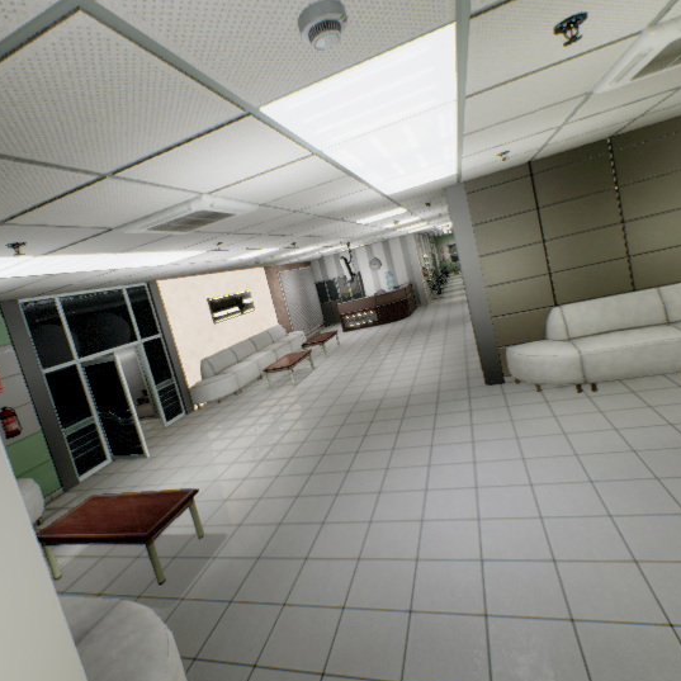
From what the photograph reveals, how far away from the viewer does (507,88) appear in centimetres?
261

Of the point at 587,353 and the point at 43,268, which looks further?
the point at 587,353

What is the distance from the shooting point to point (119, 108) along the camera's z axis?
159cm

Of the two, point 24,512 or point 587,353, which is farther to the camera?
point 587,353

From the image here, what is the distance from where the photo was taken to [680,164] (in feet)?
18.3

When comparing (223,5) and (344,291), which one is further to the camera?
(344,291)

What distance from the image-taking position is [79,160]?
1.96 m

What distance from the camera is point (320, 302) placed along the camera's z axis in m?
19.5

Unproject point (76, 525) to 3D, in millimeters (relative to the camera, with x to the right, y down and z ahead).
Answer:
(-2784, 1942, 4208)

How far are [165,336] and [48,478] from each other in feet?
12.5

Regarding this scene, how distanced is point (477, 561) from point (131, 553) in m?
3.62

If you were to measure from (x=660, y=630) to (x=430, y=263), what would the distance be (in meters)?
24.4

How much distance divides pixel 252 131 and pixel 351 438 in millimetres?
4744

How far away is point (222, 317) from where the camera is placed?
11.7 metres

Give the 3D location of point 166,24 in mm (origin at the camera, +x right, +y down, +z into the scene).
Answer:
(-543, -985, 1198)

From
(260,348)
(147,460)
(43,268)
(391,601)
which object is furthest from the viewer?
(260,348)

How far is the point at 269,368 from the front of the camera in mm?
10110

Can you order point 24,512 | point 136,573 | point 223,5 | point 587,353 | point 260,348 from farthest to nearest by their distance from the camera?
1. point 260,348
2. point 587,353
3. point 136,573
4. point 24,512
5. point 223,5

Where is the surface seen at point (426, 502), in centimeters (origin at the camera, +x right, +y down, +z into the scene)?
(84, 160, 415)

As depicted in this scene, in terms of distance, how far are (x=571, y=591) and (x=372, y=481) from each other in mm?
2259

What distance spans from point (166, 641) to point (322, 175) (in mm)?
3572

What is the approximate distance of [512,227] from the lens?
20.6ft

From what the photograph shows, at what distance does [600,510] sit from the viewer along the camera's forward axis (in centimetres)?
352
